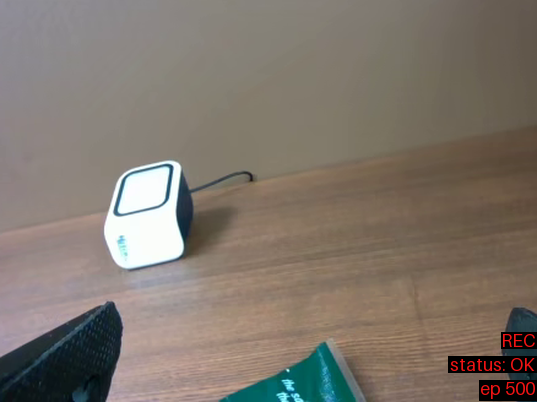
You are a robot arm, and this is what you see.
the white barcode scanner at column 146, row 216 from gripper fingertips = 41.6 centimeters
